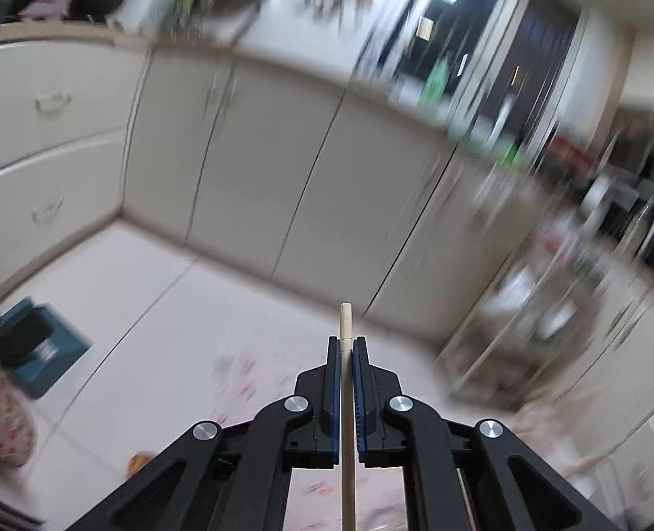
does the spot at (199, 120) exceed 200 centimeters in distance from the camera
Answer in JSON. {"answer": false}
